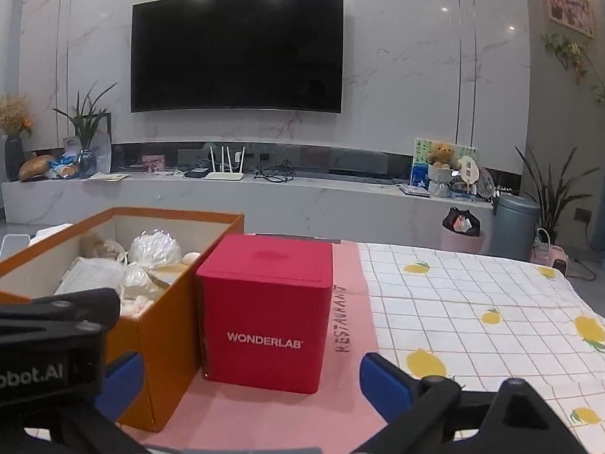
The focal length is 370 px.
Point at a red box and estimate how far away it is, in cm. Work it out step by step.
Location: (265, 287)
Opposite edges: (203, 307), (328, 318)
Size in the image = sqrt((328 - 203)^2 + (318 - 307)^2) = 125 px
Real size: about 11.0 cm
Distance from the camera = focal length * real size / size in the image = 370 * 11.0 / 125 = 32.6 cm
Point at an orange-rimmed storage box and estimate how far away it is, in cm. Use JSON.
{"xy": [165, 335], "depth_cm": 29.7}
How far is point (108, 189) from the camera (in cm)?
204.9
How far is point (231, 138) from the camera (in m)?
2.079
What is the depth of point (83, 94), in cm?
210.6
